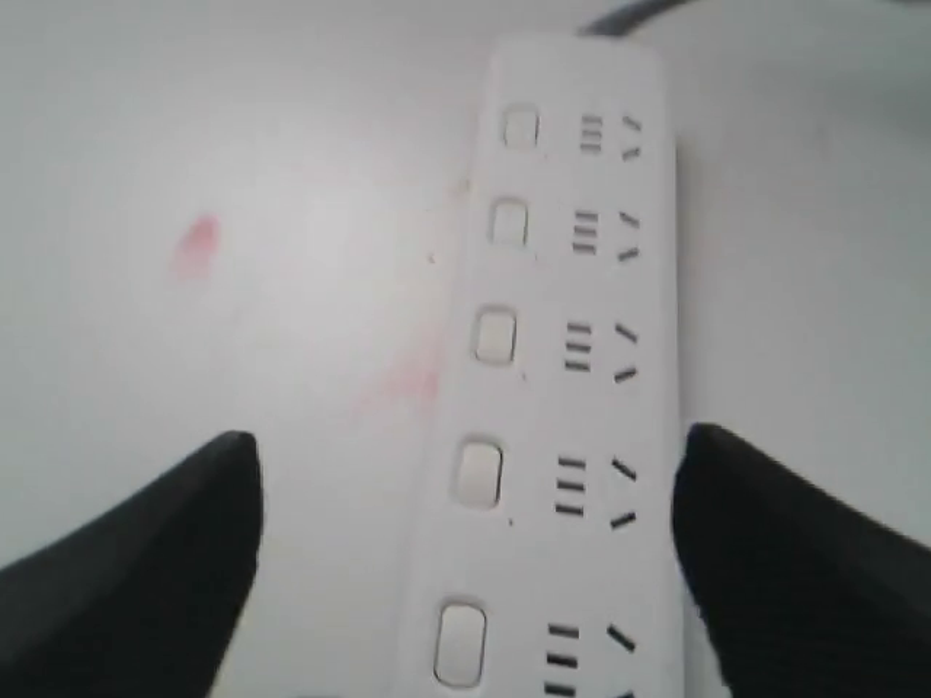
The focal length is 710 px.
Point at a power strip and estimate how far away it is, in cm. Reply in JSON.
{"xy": [544, 592], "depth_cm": 17.4}
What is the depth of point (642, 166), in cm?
23.6
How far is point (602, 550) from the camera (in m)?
0.179
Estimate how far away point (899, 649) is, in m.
0.069
